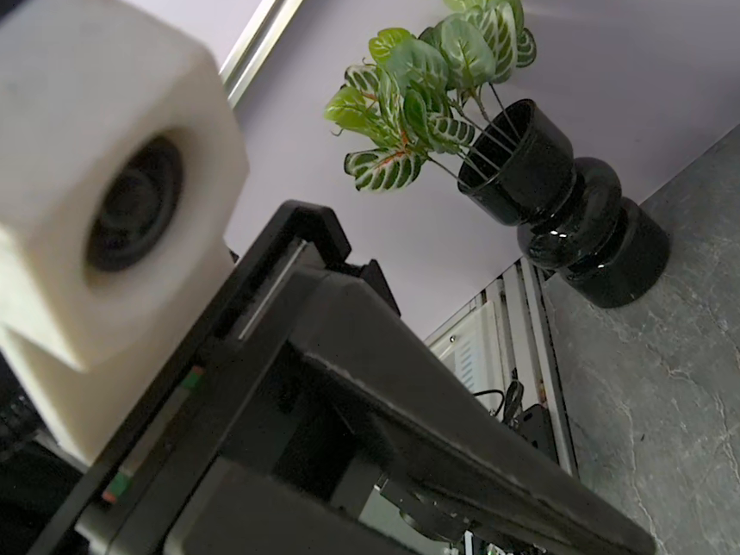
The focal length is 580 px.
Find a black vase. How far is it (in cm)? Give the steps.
Pixel: (588, 235)
Edges: (484, 130), (648, 288)
Apparent span = sqrt((648 - 484)^2 + (288 - 130)^2) = 228 px
True span ≈ 19.4 cm
Depth = focal length * true span / apparent span = 580 * 19.4 / 228 = 49.4 cm
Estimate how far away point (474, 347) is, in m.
0.684
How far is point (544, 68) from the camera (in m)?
0.560
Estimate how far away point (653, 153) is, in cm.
59.9
